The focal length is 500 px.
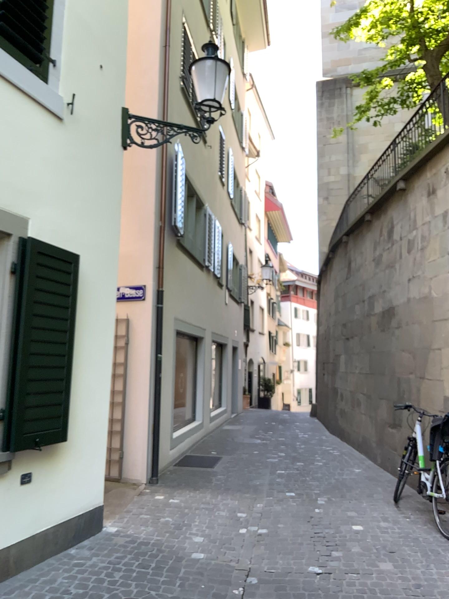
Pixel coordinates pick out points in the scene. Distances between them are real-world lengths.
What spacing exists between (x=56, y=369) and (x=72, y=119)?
2.14 meters

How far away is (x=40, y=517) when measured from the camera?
12.6 feet

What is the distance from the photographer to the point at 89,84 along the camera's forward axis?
4.59m

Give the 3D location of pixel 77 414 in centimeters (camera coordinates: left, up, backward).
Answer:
(128, -100, -434)

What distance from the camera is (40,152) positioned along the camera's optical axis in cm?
392

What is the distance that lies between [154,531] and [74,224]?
2856 millimetres

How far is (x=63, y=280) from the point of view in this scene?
399cm

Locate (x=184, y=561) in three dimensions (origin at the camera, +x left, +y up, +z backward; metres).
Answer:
(0.32, -2.08, -3.98)

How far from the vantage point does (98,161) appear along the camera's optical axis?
4.80 meters

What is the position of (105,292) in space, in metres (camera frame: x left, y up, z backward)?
(1.14, 0.05, -4.79)

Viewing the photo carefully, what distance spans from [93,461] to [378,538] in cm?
263

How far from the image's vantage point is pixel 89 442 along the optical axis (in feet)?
14.8

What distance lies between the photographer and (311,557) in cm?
409

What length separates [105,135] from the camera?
16.3 ft

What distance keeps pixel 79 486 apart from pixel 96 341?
1255 millimetres

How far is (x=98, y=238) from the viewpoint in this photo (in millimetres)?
4730
